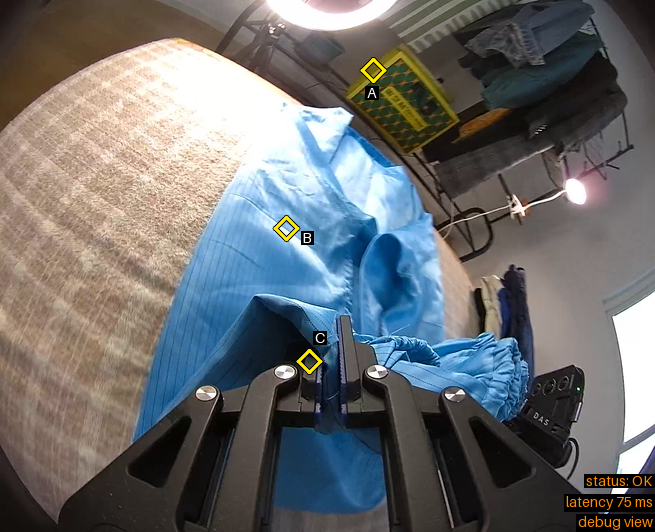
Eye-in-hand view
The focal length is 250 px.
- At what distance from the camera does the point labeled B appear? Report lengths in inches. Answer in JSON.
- {"answer_in": 8.0}
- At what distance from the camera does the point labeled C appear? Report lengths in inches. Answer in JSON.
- {"answer_in": 3.6}
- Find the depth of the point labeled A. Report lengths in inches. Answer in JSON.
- {"answer_in": 25.5}
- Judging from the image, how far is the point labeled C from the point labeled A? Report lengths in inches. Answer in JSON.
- {"answer_in": 34.8}
